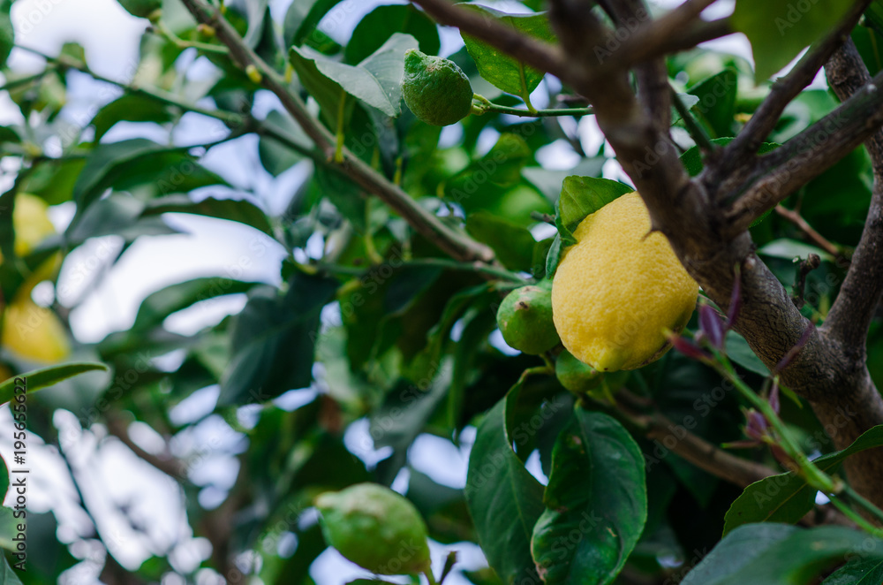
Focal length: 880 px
Prompt: In this photo, does the twig at (811, 233) lie less than 100 cm from the point the shot was taken from? True or false?
Response: True

Prompt: Out of the small green fruit at (375, 528) and the dark green leaf at (275, 341), which is closer in?
Response: The small green fruit

Prompt: What's the depth to the point at (465, 250)?
Response: 45.0 cm

